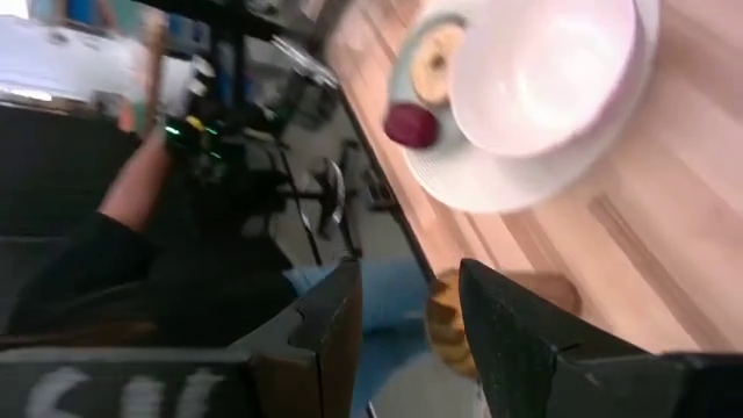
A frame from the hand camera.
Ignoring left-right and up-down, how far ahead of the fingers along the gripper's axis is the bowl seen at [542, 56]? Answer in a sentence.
The axial distance from the jaws to the bowl is 0.354 m.
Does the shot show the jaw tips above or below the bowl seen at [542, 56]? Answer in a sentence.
In the shot, the jaw tips are below the bowl seen at [542, 56].
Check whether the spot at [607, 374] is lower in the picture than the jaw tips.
Yes.
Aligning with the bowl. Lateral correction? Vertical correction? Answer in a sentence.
The gripper is lined up with the bowl once it moves 0.174 m to the right and 0.072 m up.
